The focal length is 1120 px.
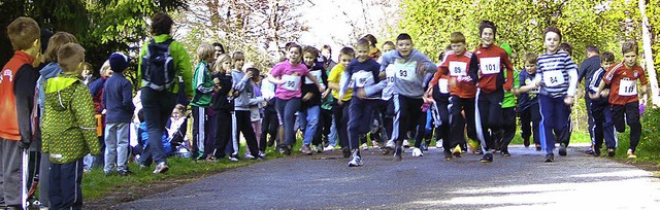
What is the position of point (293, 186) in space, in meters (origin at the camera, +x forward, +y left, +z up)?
(10.95, 0.36, -0.80)

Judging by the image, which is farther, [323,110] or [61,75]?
[323,110]

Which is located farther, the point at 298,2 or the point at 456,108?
the point at 298,2

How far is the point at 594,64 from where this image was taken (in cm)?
1794

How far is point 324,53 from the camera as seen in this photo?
69.6 ft

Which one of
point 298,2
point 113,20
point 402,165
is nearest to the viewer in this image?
point 402,165

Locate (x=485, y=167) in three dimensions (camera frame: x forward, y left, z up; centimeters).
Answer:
(1331, -184, -74)

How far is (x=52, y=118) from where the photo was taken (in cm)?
802

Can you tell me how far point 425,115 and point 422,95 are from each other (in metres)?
3.50

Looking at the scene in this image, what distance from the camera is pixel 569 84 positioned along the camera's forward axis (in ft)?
48.6

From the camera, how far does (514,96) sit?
17.3 metres

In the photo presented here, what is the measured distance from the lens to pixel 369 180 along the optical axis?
11422mm

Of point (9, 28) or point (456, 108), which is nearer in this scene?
point (9, 28)

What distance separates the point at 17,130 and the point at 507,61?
7.60m

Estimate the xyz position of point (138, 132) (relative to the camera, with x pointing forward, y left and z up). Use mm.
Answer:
(17281, 2942, -420)

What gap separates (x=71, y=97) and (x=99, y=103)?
677cm

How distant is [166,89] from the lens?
40.8 ft

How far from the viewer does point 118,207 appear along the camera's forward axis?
9266 mm

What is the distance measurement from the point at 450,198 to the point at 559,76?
6.19m

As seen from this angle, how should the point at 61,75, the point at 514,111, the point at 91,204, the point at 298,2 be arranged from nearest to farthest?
1. the point at 61,75
2. the point at 91,204
3. the point at 514,111
4. the point at 298,2

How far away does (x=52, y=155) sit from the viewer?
8.01 m

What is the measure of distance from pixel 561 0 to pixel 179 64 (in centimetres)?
3015

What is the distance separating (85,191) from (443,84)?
21.3 ft
